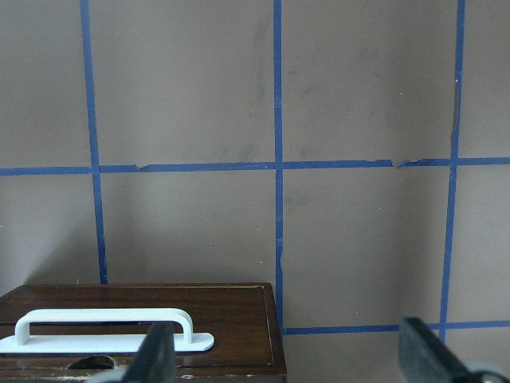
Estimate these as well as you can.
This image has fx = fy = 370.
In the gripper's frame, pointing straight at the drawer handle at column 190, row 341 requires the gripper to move down.
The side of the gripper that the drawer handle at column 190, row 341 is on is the left.
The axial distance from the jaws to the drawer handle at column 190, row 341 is 18.7 cm.
